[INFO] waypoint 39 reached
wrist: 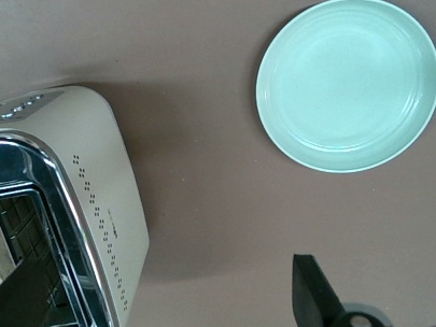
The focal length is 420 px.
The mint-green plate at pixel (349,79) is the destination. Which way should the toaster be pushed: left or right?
right
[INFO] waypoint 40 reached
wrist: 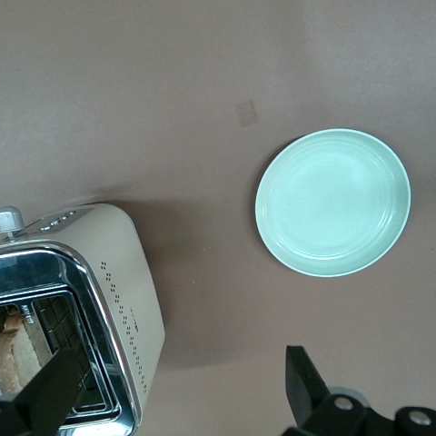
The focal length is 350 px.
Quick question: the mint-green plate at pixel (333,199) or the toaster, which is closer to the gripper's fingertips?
the toaster
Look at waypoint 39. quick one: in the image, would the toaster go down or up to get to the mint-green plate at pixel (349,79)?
up
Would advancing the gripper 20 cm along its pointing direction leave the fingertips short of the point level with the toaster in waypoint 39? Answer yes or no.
no
